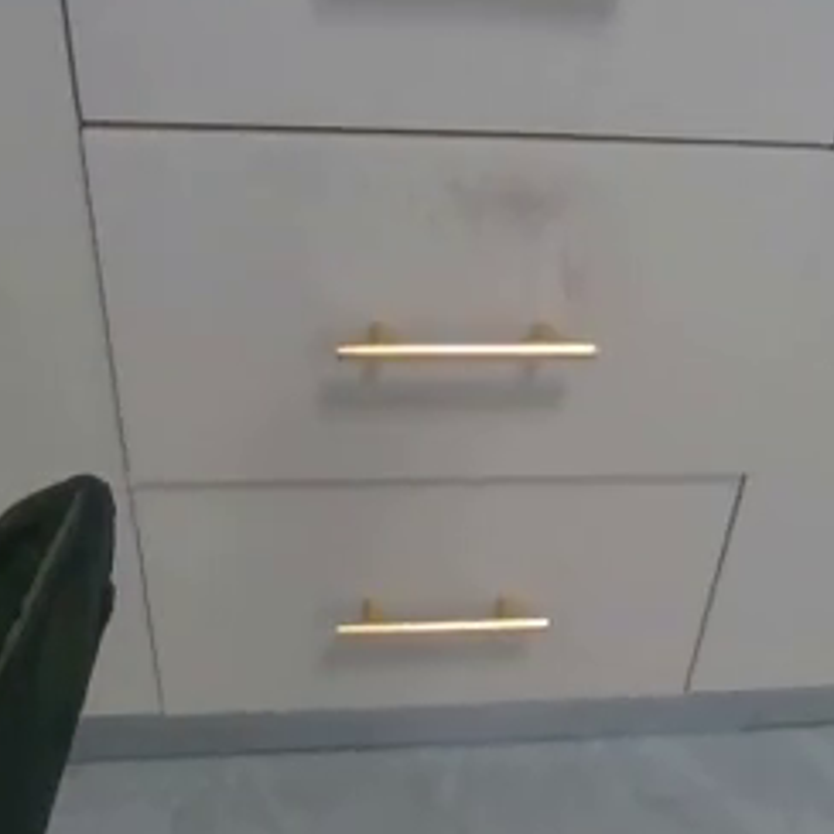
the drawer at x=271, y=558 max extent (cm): 38
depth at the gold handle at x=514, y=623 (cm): 75
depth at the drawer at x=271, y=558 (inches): 28
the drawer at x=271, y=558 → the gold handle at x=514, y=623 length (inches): 7
